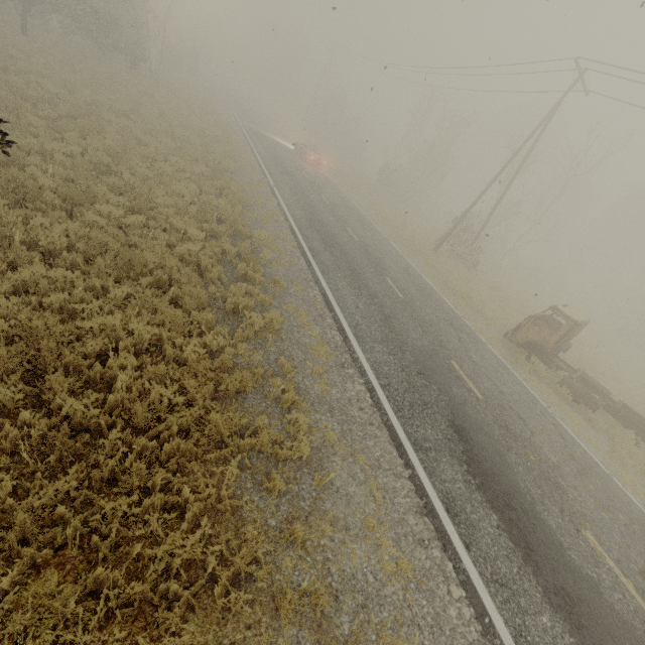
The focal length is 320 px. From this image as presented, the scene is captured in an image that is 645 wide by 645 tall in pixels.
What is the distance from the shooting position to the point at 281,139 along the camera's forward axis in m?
33.2

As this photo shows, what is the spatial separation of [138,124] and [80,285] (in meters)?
14.1

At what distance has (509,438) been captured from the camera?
8328mm

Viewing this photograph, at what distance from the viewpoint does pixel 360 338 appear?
365 inches

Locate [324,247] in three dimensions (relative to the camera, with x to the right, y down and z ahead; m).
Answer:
(0.06, -3.20, 13.73)

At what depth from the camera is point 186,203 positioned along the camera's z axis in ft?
38.2

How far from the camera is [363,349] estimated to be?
889cm

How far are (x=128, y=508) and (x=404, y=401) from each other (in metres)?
5.86

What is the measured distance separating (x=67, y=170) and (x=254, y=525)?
1094 centimetres

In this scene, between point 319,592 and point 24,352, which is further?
point 24,352

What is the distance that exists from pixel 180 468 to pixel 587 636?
6823 millimetres

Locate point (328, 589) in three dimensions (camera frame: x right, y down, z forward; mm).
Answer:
(73, 3523, 4262)

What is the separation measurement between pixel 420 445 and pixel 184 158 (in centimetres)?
1536

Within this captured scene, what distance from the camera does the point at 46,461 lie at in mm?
4191

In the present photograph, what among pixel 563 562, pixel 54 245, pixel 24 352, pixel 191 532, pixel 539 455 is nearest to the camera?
pixel 191 532

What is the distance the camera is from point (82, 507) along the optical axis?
13.1ft

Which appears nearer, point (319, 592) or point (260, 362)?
point (319, 592)

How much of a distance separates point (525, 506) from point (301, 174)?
75.2 feet

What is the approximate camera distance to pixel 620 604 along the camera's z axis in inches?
227

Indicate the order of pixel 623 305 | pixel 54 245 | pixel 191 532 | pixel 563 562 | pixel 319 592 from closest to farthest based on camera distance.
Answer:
pixel 319 592 < pixel 191 532 < pixel 563 562 < pixel 54 245 < pixel 623 305

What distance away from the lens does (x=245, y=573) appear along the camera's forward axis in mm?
4059

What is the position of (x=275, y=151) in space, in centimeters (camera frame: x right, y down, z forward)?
(-383, -1395, 2634)
